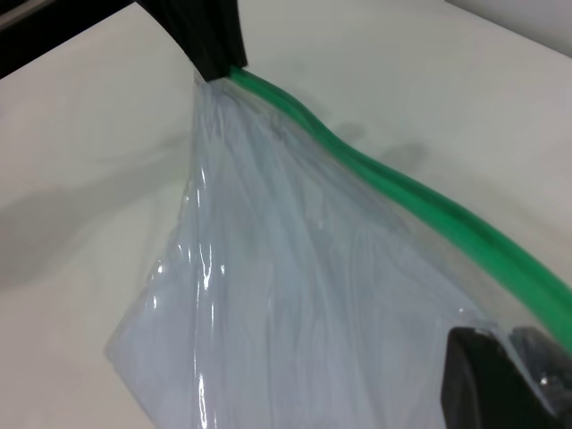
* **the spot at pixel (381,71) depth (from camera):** 48 centimeters
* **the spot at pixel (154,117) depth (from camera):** 55 centimeters
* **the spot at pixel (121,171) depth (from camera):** 51 centimeters
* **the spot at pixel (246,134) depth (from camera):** 46 centimeters
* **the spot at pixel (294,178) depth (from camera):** 41 centimeters
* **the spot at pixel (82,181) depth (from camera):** 52 centimeters
